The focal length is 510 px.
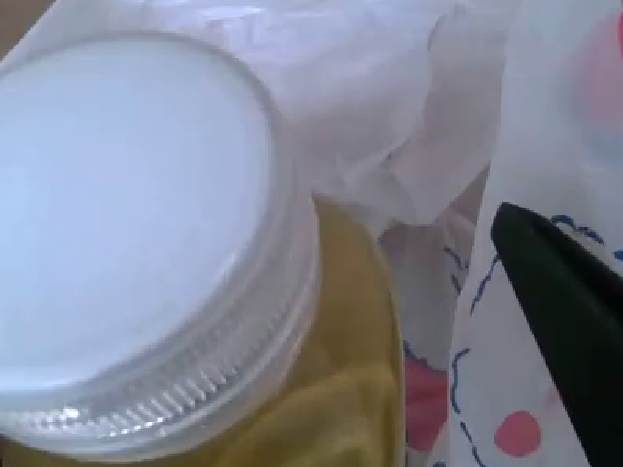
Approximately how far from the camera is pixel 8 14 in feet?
1.338

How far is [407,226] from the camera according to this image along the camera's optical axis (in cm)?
22.4

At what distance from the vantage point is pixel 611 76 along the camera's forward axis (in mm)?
116

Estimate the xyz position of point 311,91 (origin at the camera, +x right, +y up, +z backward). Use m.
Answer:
(-0.001, 0.054, -0.201)

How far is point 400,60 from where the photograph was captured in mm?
195

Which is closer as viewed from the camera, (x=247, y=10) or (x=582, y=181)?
(x=582, y=181)

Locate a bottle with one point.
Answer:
[96,238]

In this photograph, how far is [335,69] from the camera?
0.650 feet

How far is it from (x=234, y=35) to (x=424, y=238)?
0.111m

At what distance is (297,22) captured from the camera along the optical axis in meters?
0.193

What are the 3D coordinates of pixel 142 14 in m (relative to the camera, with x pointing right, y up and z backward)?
(-0.061, 0.078, -0.180)

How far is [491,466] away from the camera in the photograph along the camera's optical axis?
12.1 cm

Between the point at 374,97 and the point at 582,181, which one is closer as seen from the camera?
the point at 582,181

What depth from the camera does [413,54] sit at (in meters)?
0.193

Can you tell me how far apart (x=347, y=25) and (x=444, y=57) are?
0.119ft

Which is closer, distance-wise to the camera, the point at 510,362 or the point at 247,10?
the point at 510,362

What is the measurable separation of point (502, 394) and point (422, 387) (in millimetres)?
73

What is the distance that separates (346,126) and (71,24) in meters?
0.106

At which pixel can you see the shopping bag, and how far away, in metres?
(378, 65), 0.196 metres
